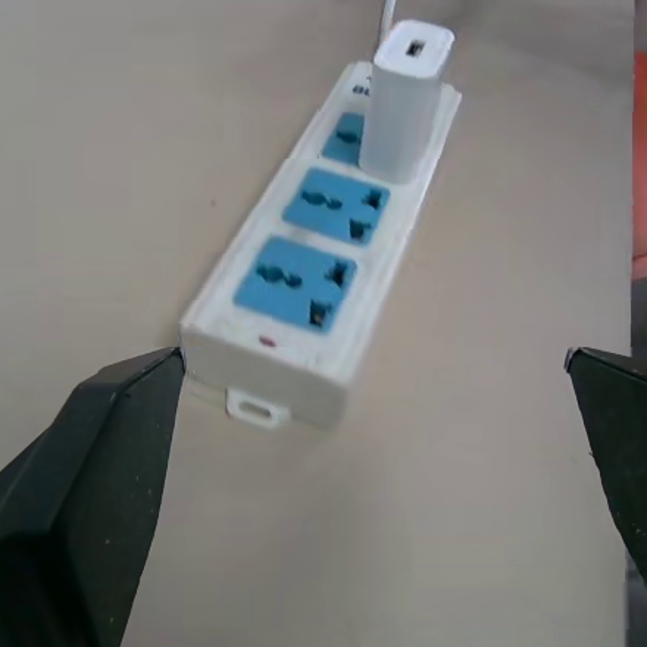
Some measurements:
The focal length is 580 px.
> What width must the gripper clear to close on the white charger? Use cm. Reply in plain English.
Just about 2.4 cm.
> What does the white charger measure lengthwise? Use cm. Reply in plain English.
5.7 cm, roughly.
